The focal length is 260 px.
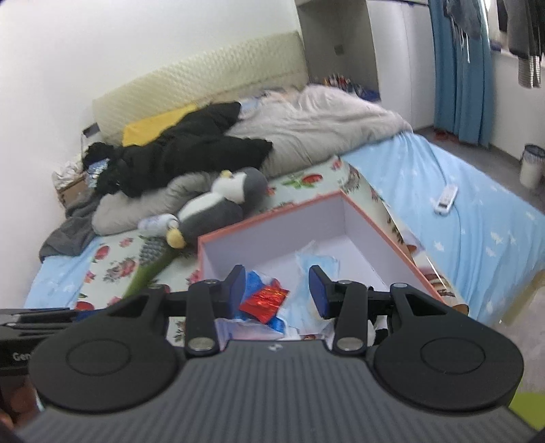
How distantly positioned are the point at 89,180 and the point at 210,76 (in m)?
1.22

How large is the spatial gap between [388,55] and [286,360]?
216.3cm

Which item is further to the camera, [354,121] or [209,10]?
[209,10]

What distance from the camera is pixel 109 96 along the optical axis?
1.61m

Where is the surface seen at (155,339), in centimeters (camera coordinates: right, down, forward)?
(-3.4, 3.5, 5.9)

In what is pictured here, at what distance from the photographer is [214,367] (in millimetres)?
53

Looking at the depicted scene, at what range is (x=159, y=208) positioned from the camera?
78.9 cm

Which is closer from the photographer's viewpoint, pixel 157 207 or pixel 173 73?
pixel 157 207

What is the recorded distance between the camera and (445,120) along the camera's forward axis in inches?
74.80

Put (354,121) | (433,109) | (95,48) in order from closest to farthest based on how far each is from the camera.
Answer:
1. (354,121)
2. (95,48)
3. (433,109)

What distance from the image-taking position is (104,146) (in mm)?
1677

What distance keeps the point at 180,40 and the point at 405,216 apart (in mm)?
2079

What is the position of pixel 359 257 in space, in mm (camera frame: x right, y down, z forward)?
(171, 91, 497)

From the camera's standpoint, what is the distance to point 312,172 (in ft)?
2.70

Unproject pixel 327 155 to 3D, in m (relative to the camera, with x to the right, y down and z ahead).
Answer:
(0.181, -0.201, 0.858)

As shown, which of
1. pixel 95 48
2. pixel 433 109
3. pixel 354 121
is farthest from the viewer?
pixel 433 109

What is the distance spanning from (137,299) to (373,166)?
0.80 metres

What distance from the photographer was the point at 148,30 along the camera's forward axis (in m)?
1.49

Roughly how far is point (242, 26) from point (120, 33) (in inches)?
41.81

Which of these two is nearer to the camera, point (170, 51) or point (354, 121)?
point (354, 121)

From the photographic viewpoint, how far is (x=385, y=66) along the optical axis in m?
1.61

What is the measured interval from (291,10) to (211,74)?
2.953ft

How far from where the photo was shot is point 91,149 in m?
1.63
